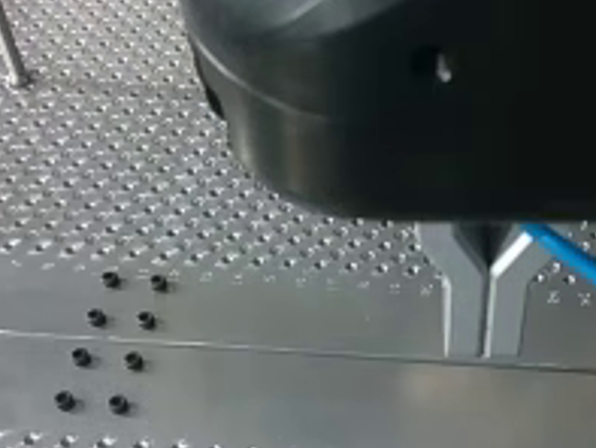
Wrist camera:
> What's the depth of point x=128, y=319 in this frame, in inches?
22.5 in
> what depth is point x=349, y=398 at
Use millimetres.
517 mm
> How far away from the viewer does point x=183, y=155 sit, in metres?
0.674 m
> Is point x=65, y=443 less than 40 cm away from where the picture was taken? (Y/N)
N
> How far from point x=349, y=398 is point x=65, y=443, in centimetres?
15.6 cm
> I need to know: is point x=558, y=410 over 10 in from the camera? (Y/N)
Y
